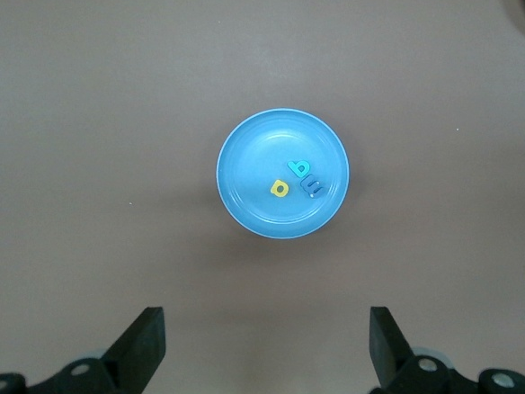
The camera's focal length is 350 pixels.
- How far away from the fingertips is the blue plate at (282, 170) in cm? Just the number.
= 38.5
